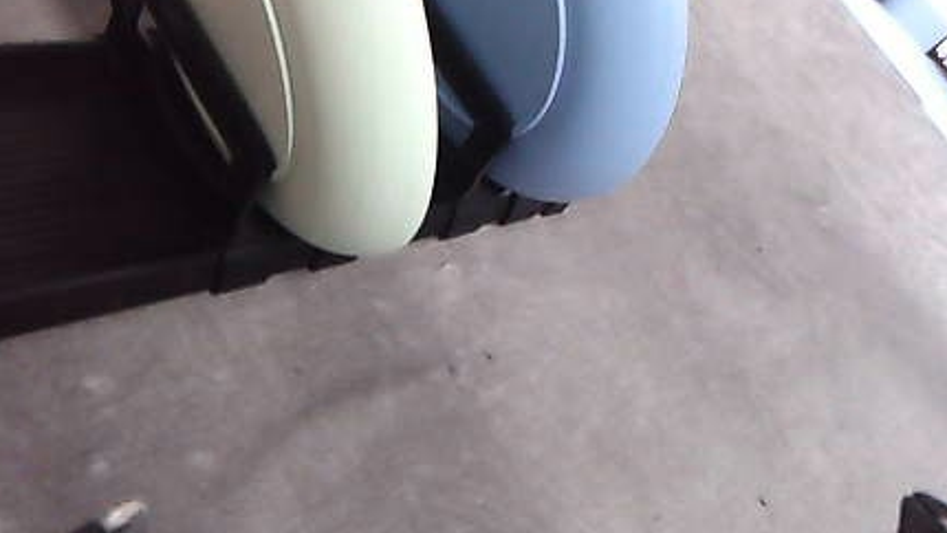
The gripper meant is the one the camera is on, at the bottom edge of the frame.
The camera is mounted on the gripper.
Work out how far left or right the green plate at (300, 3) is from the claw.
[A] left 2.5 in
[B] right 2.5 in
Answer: A
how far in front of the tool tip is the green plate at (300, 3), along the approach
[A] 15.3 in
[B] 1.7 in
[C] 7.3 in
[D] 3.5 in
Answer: C
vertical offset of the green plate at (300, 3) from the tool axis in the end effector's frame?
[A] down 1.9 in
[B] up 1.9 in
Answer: B
